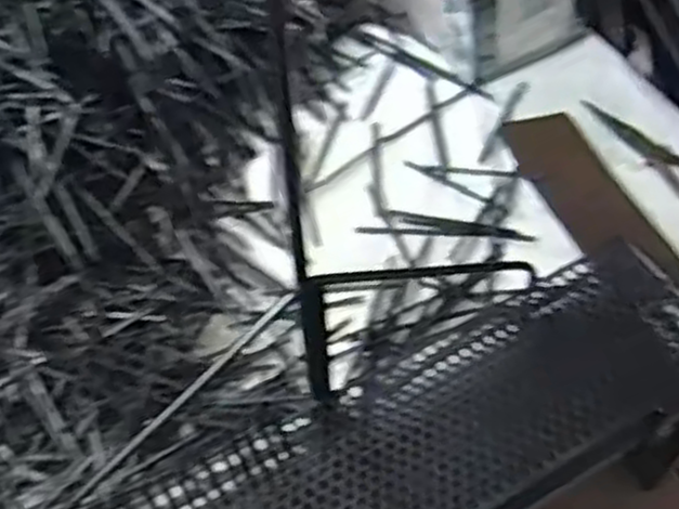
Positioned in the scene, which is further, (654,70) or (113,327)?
(654,70)

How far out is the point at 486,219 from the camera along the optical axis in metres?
0.87

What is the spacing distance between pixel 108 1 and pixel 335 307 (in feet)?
1.48

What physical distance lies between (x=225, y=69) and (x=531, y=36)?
34.0 cm

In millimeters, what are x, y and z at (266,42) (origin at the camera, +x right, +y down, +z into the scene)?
(-83, -244, 1035)

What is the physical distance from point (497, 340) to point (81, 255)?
36.6 centimetres

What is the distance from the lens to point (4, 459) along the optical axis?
0.69 meters

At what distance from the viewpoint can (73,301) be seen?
75.4 centimetres

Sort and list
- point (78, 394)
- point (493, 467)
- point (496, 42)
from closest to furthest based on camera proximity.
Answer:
point (493, 467)
point (78, 394)
point (496, 42)

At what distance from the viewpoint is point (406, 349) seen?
781 mm

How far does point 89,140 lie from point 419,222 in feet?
1.11

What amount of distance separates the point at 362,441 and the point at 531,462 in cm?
12.8

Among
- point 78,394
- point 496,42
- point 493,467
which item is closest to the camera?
point 493,467

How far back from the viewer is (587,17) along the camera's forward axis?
101.4 cm

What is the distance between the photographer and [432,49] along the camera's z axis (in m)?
1.03

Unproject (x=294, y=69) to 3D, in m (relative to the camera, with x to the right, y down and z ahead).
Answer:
(-0.051, -0.212, 1.029)

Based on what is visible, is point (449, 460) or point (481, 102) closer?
point (449, 460)

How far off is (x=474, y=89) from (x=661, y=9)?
0.21m

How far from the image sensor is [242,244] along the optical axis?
869 mm

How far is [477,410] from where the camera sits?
659mm

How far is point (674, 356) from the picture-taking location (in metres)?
0.73

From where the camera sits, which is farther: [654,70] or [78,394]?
[654,70]

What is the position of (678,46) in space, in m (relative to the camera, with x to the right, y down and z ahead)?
(0.358, -0.216, 0.921)
